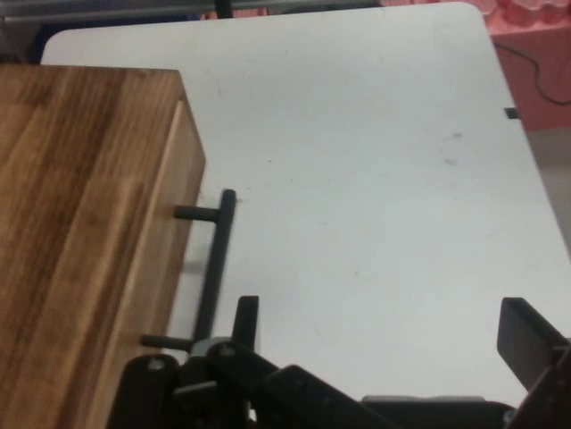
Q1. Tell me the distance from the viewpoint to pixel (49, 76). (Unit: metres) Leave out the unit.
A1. 0.517

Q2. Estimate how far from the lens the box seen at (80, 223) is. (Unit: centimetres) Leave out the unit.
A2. 42.8

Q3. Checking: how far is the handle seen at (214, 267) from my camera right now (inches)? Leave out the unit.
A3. 18.6

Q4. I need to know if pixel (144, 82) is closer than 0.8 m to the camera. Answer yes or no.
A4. yes

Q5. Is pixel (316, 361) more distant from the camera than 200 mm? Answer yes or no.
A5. yes

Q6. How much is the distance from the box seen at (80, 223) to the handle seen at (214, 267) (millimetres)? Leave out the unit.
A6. 115

